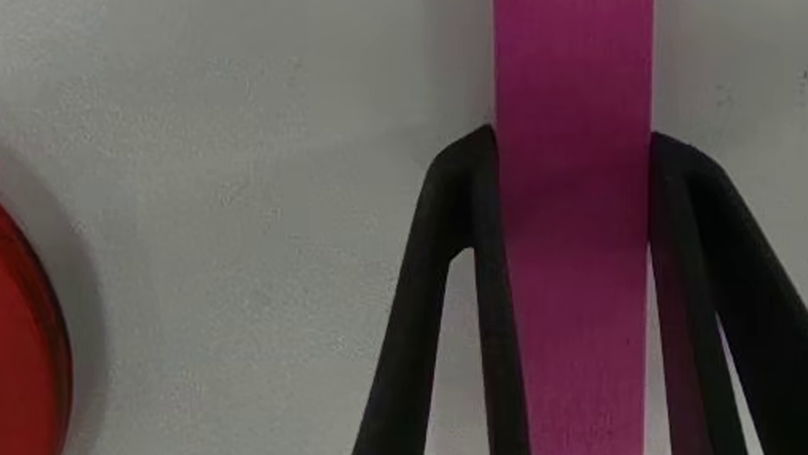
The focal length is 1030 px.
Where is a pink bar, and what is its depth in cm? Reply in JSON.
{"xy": [576, 48], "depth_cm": 10.8}
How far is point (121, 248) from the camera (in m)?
0.12
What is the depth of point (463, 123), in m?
0.12
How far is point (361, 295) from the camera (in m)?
0.13
